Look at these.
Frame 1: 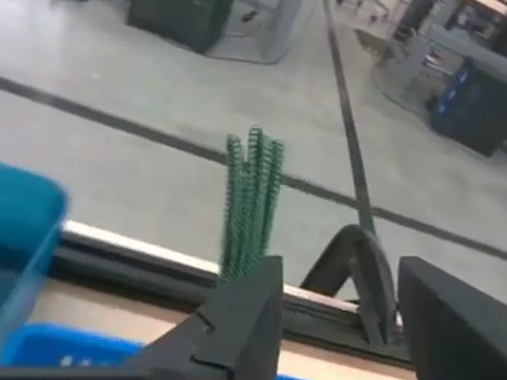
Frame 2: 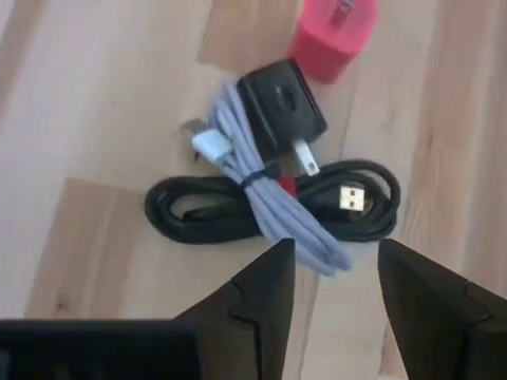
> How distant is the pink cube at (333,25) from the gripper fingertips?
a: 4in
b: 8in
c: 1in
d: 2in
a: 4in
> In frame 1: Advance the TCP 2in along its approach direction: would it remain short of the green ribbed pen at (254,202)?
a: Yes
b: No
a: Yes
